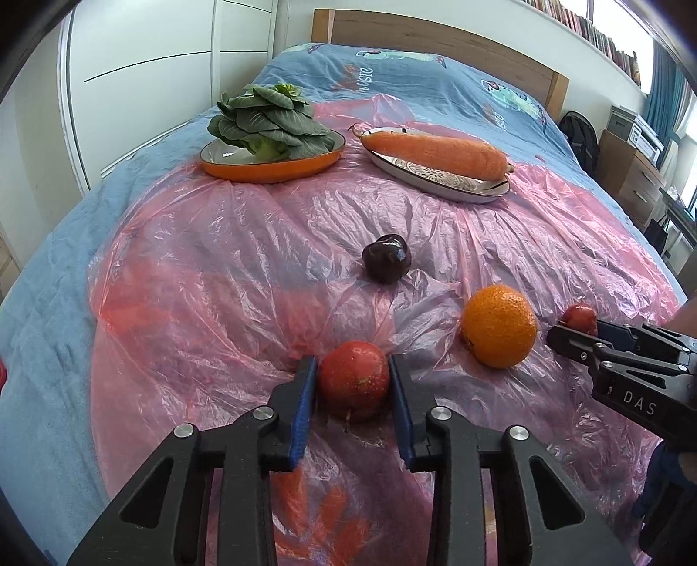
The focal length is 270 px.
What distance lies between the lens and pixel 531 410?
0.353 ft

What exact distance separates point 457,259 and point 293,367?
129 mm

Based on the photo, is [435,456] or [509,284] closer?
[435,456]

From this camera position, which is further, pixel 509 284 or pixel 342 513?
pixel 509 284

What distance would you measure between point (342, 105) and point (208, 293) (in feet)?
1.266

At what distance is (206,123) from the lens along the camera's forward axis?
381 millimetres

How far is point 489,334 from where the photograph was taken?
0.379 feet

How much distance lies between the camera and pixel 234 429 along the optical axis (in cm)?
6.7

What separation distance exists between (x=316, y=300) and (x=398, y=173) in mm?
175

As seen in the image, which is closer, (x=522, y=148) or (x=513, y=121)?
(x=522, y=148)

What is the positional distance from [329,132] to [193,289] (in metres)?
0.253

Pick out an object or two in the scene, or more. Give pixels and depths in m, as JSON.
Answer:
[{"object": "red fruit", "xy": [354, 380], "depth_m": 0.095}, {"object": "pink plastic sheet", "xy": [244, 244], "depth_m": 0.153}]

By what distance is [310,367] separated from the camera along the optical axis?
4.08 inches

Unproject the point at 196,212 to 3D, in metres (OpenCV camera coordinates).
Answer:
(-0.117, -0.062, 0.173)

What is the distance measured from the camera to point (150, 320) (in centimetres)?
10.8

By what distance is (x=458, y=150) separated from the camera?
24.9 centimetres

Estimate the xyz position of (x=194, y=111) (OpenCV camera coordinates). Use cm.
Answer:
(-62.2, -73.1, 74.8)

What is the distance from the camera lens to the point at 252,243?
0.154m
